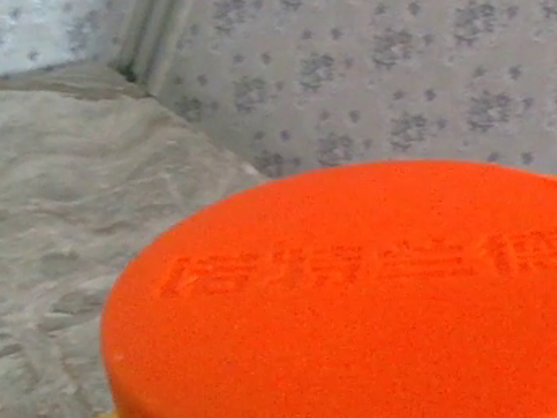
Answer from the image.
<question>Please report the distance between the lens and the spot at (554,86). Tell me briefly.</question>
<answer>564 millimetres from the camera.</answer>
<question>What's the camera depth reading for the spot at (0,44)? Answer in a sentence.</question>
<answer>Its depth is about 589 millimetres.</answer>
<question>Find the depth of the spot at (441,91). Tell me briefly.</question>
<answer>617 millimetres or so.</answer>
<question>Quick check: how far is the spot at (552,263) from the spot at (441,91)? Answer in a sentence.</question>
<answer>I get 588 millimetres.</answer>
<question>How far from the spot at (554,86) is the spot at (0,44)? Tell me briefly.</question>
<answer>~499 millimetres</answer>
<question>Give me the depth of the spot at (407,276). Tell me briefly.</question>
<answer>About 60 millimetres.</answer>
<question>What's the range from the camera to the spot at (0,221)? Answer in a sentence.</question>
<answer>The depth is 473 millimetres.</answer>
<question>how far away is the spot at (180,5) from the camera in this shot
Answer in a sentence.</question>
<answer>It's about 709 millimetres away.</answer>
